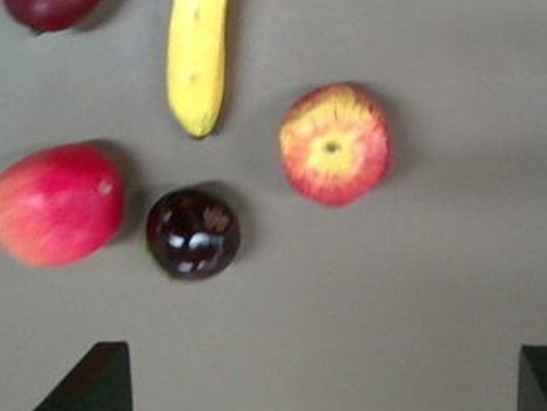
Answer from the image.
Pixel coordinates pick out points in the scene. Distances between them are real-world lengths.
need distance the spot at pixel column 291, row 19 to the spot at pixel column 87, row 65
Approximately 14.2cm.

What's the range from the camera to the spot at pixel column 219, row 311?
It's 49.3cm away.

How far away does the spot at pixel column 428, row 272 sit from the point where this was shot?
46.0cm or so.

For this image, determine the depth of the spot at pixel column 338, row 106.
The depth is 37.7cm.

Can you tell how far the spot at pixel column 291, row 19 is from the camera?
The camera is 42.7cm from the spot at pixel column 291, row 19.

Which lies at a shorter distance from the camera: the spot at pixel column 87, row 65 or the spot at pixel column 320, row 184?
Should be the spot at pixel column 320, row 184.

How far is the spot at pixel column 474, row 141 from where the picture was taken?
43.0cm, roughly.

